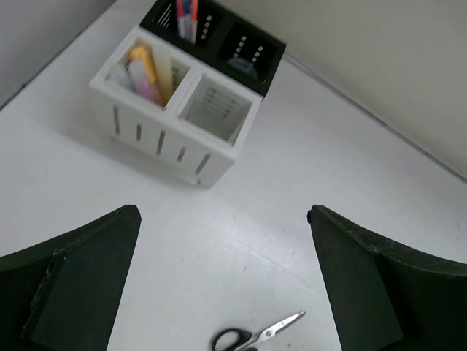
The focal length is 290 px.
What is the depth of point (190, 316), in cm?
39.7
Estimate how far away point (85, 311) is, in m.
0.10
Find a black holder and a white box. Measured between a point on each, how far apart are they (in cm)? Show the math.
Black holder: at (226, 38), depth ~ 41.1 cm
White box: at (195, 135), depth ~ 33.8 cm
Difference across the image ~ 15.6 cm
Depth difference = 41.1 - 33.8 = 7.3 cm
Total distance = sqrt(difference across the image**2 + depth difference**2) = sqrt(15.6**2 + 7.3**2) = 17.2 cm
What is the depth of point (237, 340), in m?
0.41
